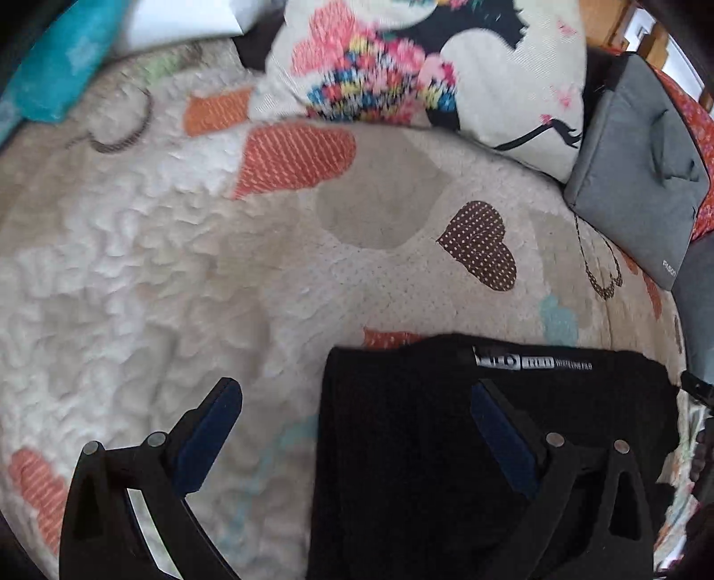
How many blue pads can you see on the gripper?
There are two blue pads on the gripper.

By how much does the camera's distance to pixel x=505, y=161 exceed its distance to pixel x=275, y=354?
Pixel x=505, y=161 is farther by 114 millimetres.

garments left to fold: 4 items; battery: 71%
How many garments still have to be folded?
4 items

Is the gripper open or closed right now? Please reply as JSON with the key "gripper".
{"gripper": "open"}

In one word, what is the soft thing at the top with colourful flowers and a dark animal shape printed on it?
Pillow

